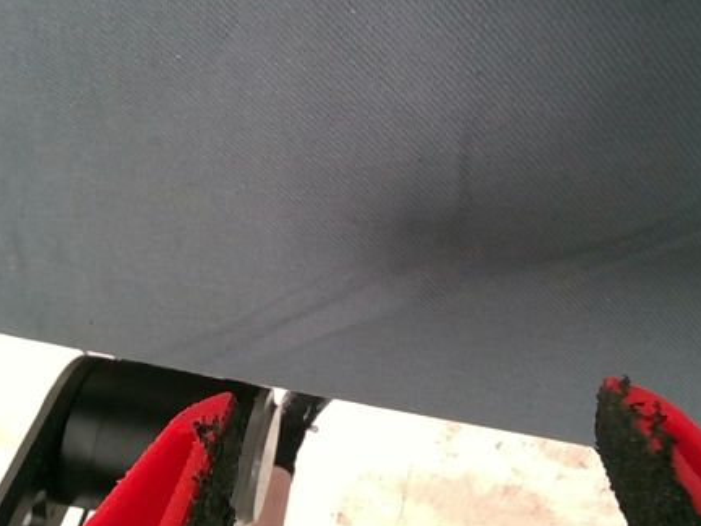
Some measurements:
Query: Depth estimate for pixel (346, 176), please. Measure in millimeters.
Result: That's 156 mm.
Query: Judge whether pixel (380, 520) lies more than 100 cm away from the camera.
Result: Yes
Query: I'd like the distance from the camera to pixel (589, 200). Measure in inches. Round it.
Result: Pixel (589, 200) sits about 6 in away.
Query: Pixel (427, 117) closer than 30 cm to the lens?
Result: Yes
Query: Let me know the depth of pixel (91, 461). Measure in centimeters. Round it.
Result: It's roughly 49 cm from the lens.
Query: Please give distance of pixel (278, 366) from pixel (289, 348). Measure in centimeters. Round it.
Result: roughly 1 cm
